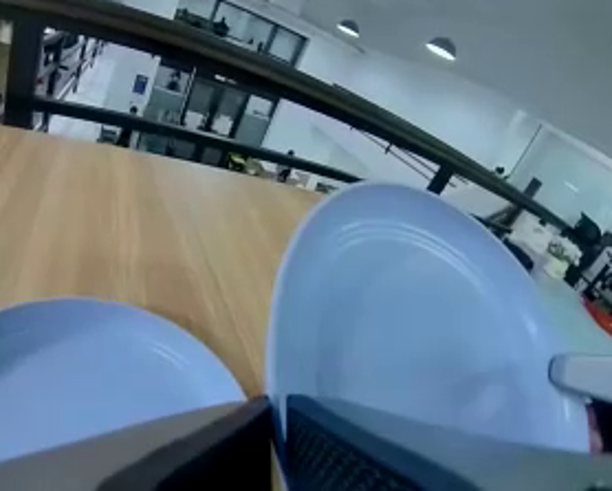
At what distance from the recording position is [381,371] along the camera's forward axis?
16.5 cm

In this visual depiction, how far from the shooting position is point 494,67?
486.0 centimetres

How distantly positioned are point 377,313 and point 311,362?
49mm

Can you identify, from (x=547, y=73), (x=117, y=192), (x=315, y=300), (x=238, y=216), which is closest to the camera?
(x=315, y=300)

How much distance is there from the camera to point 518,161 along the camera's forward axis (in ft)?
16.30

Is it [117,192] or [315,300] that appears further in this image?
[117,192]

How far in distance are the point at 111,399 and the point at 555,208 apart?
5.93 meters

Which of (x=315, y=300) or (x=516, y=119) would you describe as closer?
(x=315, y=300)

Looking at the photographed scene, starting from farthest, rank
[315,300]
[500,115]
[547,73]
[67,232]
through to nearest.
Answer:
[500,115] > [547,73] > [67,232] > [315,300]

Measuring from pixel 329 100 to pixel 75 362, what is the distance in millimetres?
800

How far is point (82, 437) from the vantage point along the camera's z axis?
0.630 ft

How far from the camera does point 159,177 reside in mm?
564

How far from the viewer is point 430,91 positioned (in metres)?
5.63

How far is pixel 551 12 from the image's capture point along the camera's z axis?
10.231 ft

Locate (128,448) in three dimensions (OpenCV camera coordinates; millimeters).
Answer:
(-42, 50, 66)

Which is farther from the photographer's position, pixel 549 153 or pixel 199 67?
pixel 549 153

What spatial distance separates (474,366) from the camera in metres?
0.19

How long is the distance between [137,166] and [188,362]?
17.20 inches

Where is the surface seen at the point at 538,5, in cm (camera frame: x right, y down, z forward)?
(297.9, -294.6, 316.5)

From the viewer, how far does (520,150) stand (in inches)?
190.66

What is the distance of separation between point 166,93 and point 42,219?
6.82 meters

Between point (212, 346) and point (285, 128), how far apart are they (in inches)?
299.63

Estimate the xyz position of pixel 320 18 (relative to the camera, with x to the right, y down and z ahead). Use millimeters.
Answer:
(367, -4585, 5902)
